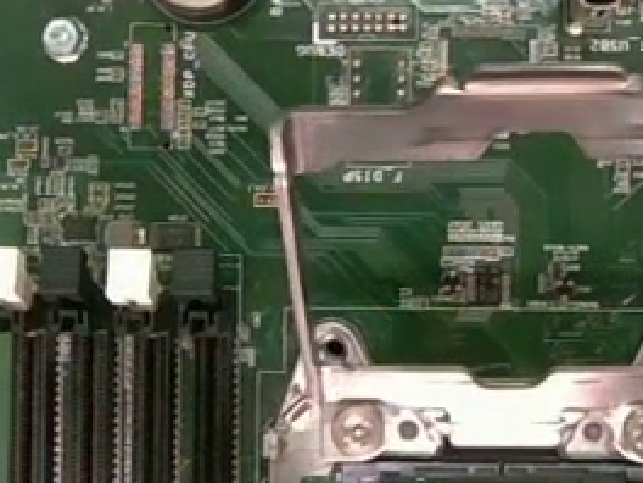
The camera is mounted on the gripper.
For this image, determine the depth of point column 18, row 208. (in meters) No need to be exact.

0.17 metres.

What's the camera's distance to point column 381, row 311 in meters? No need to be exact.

0.16 metres.

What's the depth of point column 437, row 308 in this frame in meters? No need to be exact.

0.16 metres.

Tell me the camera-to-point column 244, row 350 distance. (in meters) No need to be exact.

0.16 metres.

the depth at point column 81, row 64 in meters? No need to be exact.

0.17 metres.

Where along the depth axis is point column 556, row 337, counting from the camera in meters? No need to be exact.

0.16 metres.

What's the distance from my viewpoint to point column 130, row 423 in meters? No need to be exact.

0.16 metres.

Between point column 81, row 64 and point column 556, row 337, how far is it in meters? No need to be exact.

0.09 metres.

